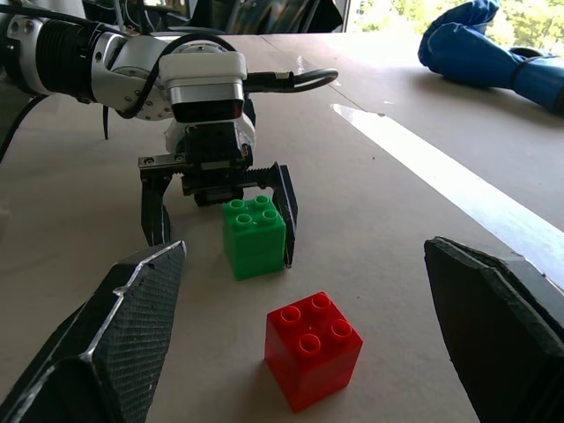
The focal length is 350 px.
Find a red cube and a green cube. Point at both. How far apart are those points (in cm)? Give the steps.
Red cube: at (312, 347), depth ≈ 14.3 cm
Green cube: at (253, 224), depth ≈ 20.3 cm
Offset in the image plane ≈ 5.6 cm
Depth offset = 20.3 − 14.3 = 6.0 cm
Total distance = √(offset in the image plane² + depth offset²) = √(5.6² + 6.0²) = 8.2 cm
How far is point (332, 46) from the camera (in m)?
0.709
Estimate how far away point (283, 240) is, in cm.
20.9
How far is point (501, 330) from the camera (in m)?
0.066
